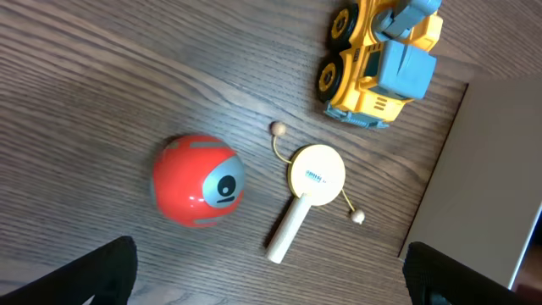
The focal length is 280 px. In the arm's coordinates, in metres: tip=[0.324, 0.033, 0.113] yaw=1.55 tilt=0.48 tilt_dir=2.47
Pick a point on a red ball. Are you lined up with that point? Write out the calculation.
Red ball: pixel (198, 173)
Going straight down, the gripper lands at: (234, 199)
Offset right in the image: about -0.021 m
Offset up in the image: about 0.018 m
Image right, in the arm's axes = (cos(yaw), sin(yaw)) = (cos(1.55), sin(1.55)) = (0.021, 1.000)
Image up, in the arm's axes = (-sin(yaw), cos(yaw)) = (-1.000, 0.021)
Move = offset right * image right + offset up * image up = -0.021 * (0.021, 1.000) + 0.018 * (-1.000, 0.021) = (-0.018, -0.021) m
New position = tip + move = (0.324, 0.033) + (-0.018, -0.021) = (0.306, 0.012) m
Distance to move = sqrt((-0.018)^2 + (-0.021)^2) = 0.028 m
Lined up (within 0.02 m)? 0.028 >= 0.02, so no
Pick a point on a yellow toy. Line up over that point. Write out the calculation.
Yellow toy: pixel (375, 73)
Going straight down, the gripper lands at: (234, 199)
Offset right in the image: about 0.088 m
Offset up in the image: about 0.079 m
Image right, in the arm's axes = (cos(yaw), sin(yaw)) = (cos(1.55), sin(1.55)) = (0.021, 1.000)
Image up, in the arm's axes = (-sin(yaw), cos(yaw)) = (-1.000, 0.021)
Move = offset right * image right + offset up * image up = 0.088 * (0.021, 1.000) + 0.079 * (-1.000, 0.021) = (-0.077, 0.090) m
New position = tip + move = (0.324, 0.033) + (-0.077, 0.090) = (0.247, 0.123) m
Distance to move = sqrt((-0.077)^2 + 0.090^2) = 0.118 m
Already lined up (within 0.02 m)? 0.118 >= 0.02, so no
